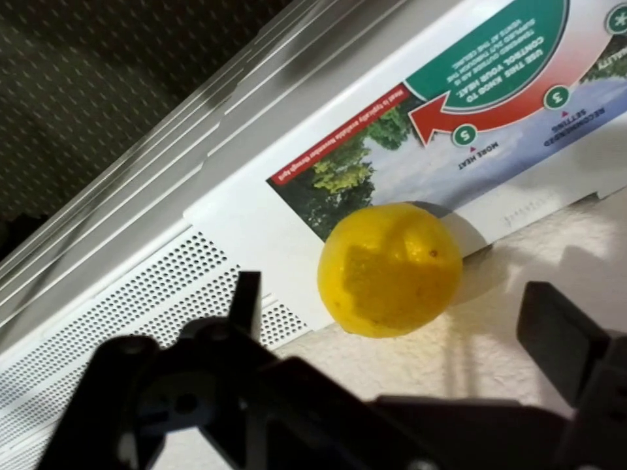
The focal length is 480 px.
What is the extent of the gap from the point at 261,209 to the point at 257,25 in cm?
59.7

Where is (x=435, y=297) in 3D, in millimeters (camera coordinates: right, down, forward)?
(59, 31, 235)

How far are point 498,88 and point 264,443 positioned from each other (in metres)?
0.185

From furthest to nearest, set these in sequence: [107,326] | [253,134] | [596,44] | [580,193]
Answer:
1. [107,326]
2. [253,134]
3. [580,193]
4. [596,44]

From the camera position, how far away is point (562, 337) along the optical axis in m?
0.137

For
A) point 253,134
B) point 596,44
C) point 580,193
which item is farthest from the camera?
point 253,134

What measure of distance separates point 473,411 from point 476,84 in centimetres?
16.3

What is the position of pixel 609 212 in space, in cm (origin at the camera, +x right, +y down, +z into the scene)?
(14.9, -1.1, 24.4)

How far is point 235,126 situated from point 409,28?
0.147 m

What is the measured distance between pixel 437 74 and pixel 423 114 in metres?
0.019

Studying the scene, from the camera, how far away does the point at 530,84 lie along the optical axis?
21.4 cm

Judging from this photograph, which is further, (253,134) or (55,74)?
(55,74)

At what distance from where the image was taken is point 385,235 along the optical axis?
23.0cm

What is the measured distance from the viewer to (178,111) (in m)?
0.689

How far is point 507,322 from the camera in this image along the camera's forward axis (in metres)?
0.242

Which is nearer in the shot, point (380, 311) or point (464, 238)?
point (380, 311)

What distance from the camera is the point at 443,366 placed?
249 millimetres

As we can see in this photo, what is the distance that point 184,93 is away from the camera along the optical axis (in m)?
0.827

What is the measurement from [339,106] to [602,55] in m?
0.113

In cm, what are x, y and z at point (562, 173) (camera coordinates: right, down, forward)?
(12.4, -3.0, 24.0)

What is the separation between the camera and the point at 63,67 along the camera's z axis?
809 millimetres

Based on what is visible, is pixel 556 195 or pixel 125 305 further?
pixel 125 305

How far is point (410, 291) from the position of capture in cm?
22.9
